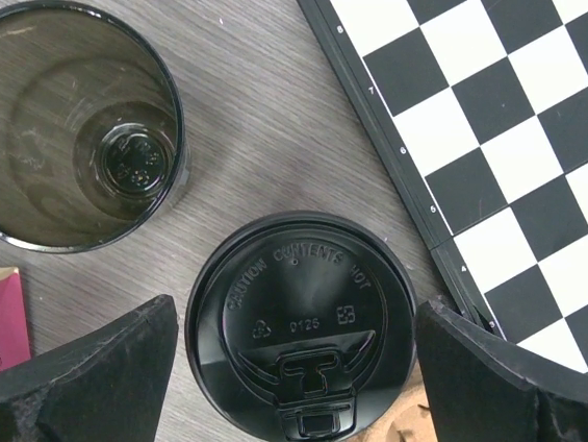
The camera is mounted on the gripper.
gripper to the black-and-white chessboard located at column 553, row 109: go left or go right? right
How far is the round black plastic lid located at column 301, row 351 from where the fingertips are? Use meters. 0.014
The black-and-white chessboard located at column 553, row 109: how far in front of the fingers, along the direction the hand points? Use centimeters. 13.6
